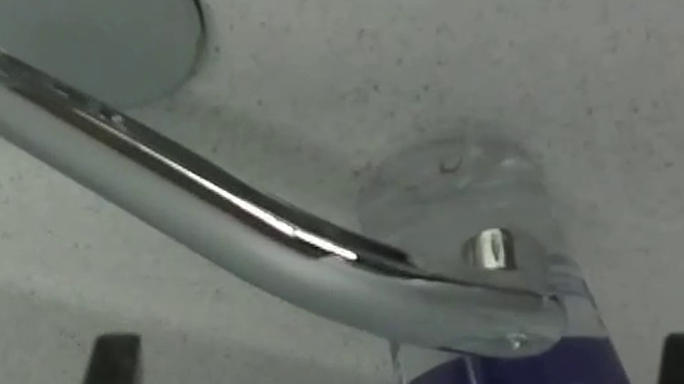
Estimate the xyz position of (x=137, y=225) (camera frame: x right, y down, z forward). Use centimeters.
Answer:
(-8.5, 1.4, 39.4)

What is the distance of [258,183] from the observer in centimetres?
38.9

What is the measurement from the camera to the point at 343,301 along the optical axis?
227 mm

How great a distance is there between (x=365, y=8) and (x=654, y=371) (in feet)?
0.912

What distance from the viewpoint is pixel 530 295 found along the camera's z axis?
0.232m

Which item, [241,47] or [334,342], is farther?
[334,342]

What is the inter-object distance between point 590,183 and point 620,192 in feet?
0.050

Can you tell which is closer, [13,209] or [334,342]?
[13,209]

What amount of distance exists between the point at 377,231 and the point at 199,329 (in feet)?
0.342

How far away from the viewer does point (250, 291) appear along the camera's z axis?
1.416ft

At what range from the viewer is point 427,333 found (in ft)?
0.758

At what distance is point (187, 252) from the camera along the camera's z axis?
0.410 m

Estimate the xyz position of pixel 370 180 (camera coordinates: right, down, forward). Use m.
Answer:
(0.011, -0.004, 0.396)

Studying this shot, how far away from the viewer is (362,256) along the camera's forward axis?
22.5 cm

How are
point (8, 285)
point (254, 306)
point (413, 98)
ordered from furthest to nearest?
1. point (254, 306)
2. point (8, 285)
3. point (413, 98)

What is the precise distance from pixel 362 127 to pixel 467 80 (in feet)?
0.139

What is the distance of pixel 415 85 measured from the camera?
0.368 m
